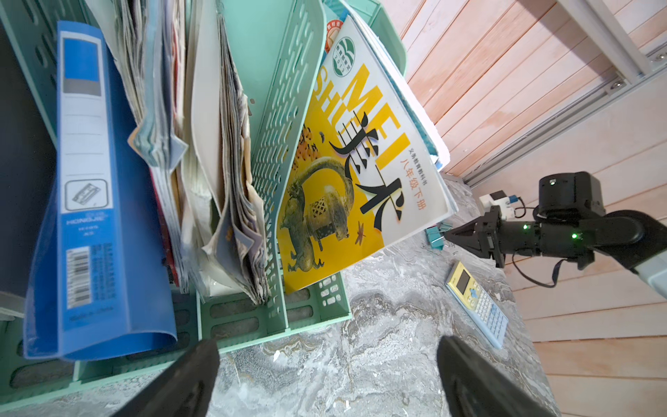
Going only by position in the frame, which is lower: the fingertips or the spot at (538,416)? The spot at (538,416) is lower in the frame.
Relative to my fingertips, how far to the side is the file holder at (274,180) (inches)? My estimate is 2.5 inches left.
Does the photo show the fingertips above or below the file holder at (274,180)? The fingertips appear below the file holder at (274,180) in the photo.
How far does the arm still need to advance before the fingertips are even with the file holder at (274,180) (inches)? 7.8 inches or so.
